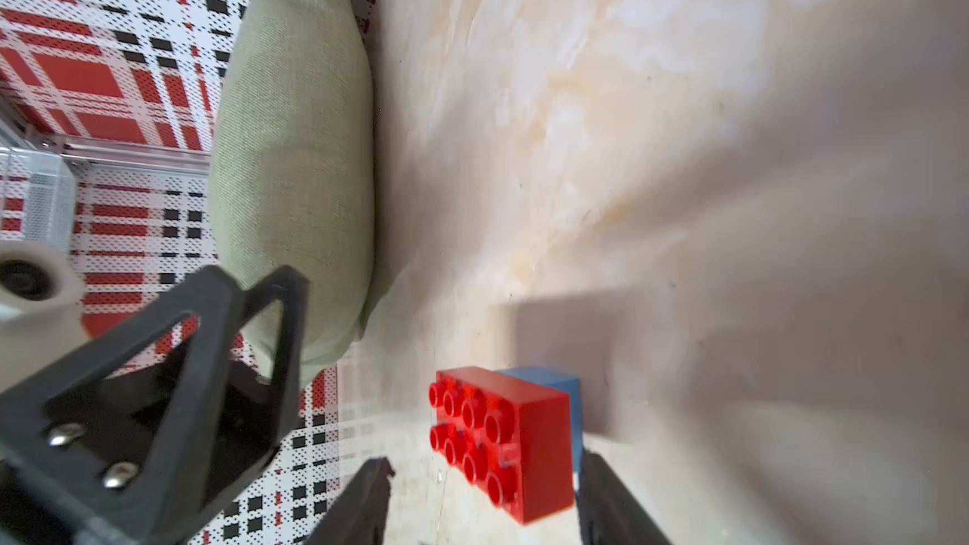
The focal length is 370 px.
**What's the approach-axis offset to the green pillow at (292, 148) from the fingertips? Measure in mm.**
253

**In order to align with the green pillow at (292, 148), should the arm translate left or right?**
left

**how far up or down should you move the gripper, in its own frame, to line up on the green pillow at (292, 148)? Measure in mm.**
up by 37

